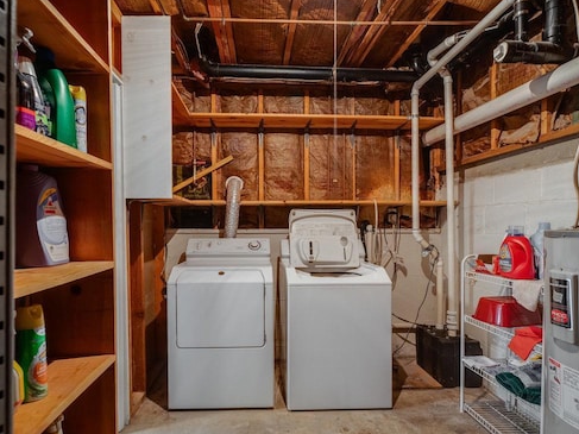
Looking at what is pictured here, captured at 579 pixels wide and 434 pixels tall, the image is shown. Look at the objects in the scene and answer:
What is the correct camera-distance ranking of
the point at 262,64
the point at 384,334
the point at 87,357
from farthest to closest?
1. the point at 262,64
2. the point at 384,334
3. the point at 87,357

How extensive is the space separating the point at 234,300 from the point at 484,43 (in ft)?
7.82

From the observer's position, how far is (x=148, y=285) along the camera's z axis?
2540 millimetres

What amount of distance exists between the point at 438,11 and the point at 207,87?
71.9 inches

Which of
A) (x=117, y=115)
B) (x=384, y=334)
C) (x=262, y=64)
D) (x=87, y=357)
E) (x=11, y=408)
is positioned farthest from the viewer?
(x=262, y=64)

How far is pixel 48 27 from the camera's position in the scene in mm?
849

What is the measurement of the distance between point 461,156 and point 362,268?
124 centimetres

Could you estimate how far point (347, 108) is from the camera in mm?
3075

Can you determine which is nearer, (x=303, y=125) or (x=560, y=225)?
(x=560, y=225)

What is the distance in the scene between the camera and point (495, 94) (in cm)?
238

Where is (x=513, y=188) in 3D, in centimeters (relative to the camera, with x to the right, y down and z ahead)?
(148, -19, 229)

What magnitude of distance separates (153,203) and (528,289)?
2.38m

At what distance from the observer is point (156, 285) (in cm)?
276

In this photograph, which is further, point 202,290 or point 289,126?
point 289,126

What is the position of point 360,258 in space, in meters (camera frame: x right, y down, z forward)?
(0.56, 0.33, 2.68)

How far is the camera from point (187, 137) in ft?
9.58

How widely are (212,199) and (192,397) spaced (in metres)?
1.52

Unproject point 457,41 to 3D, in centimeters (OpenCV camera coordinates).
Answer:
(110, -116, 223)

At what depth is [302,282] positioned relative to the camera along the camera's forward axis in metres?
2.19

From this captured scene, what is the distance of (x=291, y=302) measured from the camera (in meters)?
2.16

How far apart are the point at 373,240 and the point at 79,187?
244 cm

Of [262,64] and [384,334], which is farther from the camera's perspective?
[262,64]

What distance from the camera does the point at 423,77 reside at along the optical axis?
2.59 metres
